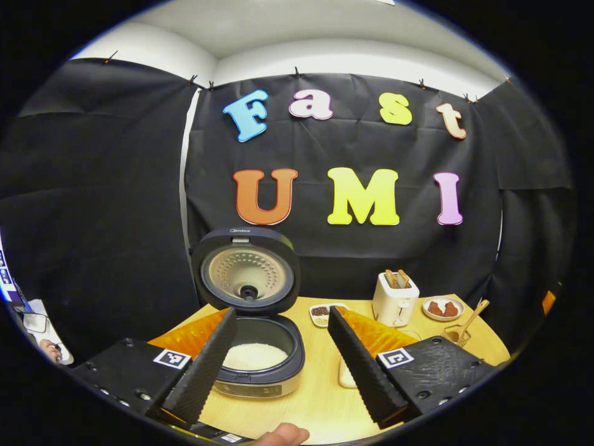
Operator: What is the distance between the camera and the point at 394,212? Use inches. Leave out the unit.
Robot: 35.0
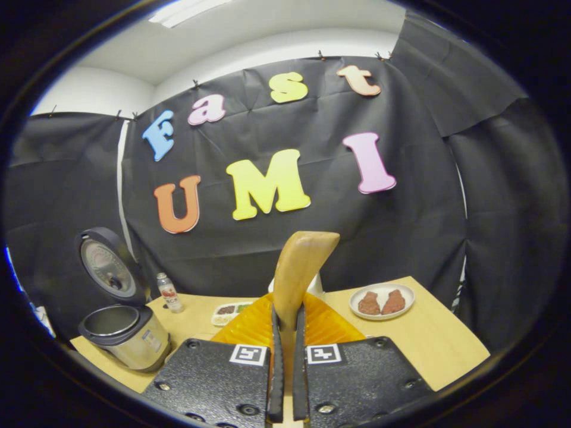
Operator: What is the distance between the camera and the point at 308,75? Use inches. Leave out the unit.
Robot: 31.9
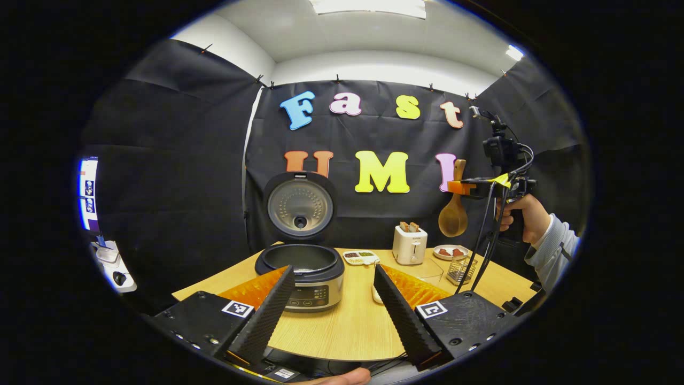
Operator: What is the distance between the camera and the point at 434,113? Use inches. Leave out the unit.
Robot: 43.2
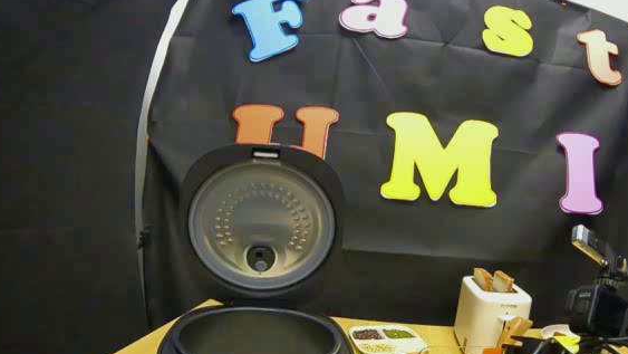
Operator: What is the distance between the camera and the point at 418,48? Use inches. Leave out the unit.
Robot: 42.9
